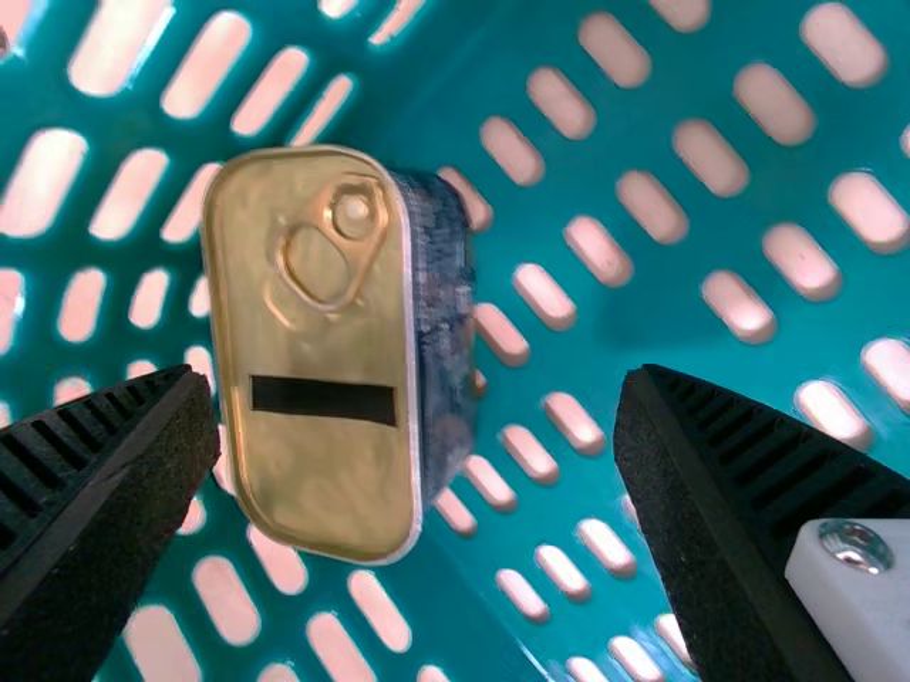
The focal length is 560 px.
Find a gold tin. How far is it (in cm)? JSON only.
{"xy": [320, 475], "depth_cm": 14.2}
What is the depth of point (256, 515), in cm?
15.0
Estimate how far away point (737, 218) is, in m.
0.143
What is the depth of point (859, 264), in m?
0.136
